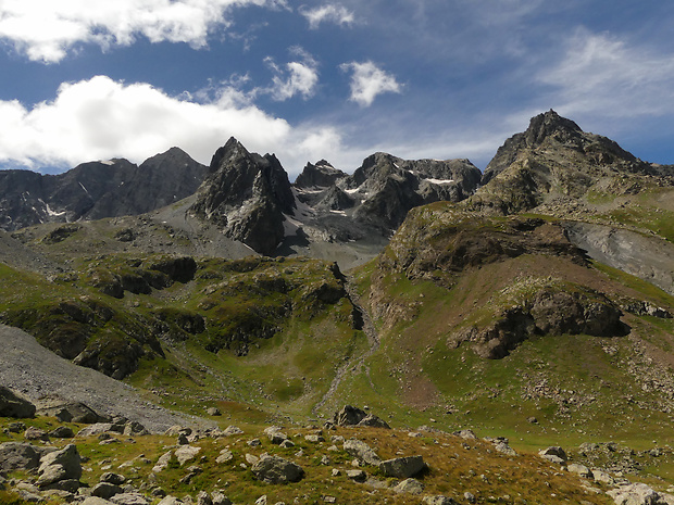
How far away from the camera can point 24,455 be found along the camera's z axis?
90.1 feet

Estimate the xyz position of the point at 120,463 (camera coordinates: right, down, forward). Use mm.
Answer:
(-19364, 18830, 31672)

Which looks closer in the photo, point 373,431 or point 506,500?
point 506,500

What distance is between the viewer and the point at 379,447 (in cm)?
3259

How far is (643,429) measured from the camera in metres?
68.2

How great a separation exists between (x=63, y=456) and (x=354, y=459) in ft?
72.3

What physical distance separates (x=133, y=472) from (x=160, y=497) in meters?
6.47

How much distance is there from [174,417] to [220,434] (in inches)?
1693

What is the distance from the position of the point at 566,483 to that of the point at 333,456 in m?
21.3

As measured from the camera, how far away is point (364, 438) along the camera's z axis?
35.8m

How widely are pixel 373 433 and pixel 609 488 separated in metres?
21.8

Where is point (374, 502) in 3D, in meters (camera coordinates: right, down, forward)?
(2.48, 16.56, 23.50)

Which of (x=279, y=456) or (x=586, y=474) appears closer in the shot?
(x=279, y=456)

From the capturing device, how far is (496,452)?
3994 centimetres

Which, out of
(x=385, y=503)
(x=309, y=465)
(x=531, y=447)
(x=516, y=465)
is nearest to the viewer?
(x=385, y=503)

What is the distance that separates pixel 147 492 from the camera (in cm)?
2598

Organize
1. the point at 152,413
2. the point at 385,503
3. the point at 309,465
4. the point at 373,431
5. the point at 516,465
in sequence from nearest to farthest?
the point at 385,503
the point at 309,465
the point at 516,465
the point at 373,431
the point at 152,413

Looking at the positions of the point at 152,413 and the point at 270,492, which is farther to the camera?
the point at 152,413

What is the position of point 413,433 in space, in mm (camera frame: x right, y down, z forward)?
(9668, 22902, 44750)

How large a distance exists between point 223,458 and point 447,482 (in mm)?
18472

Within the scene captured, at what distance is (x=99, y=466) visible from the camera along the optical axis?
31.0 meters

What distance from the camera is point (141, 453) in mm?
34656

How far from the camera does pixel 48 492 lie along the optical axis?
21.0m
